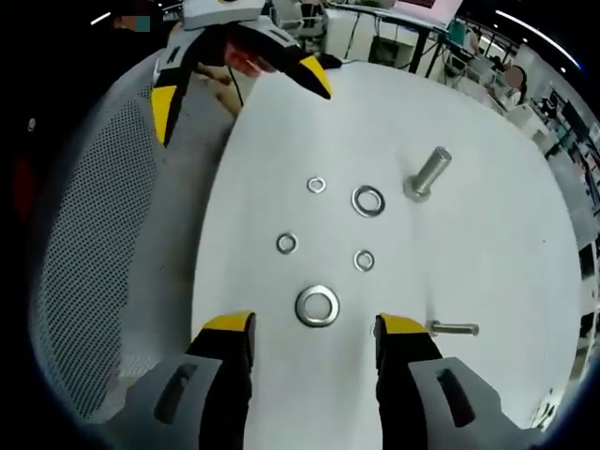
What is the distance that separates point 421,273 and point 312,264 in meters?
0.106

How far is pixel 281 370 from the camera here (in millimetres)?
133

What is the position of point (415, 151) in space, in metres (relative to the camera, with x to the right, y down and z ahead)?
(0.149, -0.107, 0.228)

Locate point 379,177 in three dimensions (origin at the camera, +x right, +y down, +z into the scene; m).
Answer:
(0.081, -0.058, 0.206)

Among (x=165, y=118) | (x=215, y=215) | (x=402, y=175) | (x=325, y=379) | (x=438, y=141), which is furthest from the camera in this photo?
(x=438, y=141)

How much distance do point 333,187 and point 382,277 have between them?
0.332ft

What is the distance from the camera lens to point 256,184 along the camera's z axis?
20.1cm

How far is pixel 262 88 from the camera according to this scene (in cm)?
28.6

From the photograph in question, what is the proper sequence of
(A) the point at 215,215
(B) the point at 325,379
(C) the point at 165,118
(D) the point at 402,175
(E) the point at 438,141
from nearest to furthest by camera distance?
(C) the point at 165,118, (B) the point at 325,379, (A) the point at 215,215, (D) the point at 402,175, (E) the point at 438,141

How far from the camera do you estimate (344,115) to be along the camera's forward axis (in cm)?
25.0

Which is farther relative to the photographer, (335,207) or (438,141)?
(438,141)

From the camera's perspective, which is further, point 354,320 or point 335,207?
point 335,207

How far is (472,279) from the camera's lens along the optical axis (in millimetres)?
160

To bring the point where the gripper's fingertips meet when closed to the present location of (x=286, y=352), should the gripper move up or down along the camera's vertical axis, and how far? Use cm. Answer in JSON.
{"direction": "down", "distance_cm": 3.8}

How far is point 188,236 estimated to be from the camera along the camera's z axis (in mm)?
184

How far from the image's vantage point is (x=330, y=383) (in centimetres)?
12.8

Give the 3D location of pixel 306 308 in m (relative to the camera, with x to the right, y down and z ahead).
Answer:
(0.000, 0.065, 0.154)

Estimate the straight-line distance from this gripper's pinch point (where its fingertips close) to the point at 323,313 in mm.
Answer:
30

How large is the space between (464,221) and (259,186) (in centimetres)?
24.6

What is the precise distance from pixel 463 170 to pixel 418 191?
0.134 meters

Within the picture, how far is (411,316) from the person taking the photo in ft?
0.491

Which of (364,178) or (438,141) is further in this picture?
(438,141)

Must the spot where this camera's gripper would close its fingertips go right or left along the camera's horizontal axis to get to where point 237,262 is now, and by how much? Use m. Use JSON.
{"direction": "left", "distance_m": 0.065}

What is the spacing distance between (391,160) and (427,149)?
7.9 centimetres

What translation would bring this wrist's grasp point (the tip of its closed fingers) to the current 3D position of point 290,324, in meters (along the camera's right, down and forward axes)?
(-0.017, 0.016, 0.024)

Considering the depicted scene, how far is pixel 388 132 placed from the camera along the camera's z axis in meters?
0.239

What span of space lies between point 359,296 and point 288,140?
19.3 cm
